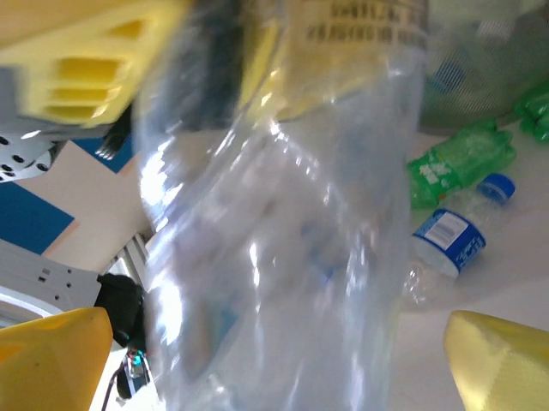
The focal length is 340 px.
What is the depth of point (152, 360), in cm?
50.6
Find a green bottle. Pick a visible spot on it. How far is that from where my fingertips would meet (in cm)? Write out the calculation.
Where the fingertips would meet: at (277, 325), depth ≈ 9.4 cm
Green bottle: at (479, 150), depth ≈ 35.8 cm
Forward = object depth - fingertip depth = 35.8 - 9.4 = 26.4 cm
Right of the fingertips ≈ 21.9 cm
Down from the fingertips ≈ -9.3 cm
Total distance = √(forward² + right² + down²) = √(26.4² + 21.9² + (-9.3)²) = 35.5 cm
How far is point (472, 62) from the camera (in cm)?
34.7
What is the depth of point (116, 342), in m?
0.450
